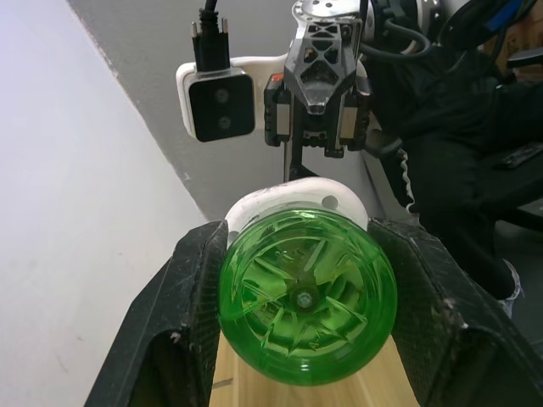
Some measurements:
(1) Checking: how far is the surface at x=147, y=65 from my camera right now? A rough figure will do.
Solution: 25 inches
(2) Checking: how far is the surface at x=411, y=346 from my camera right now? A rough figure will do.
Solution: 3 inches
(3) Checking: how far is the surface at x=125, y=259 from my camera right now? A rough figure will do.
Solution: 17 inches
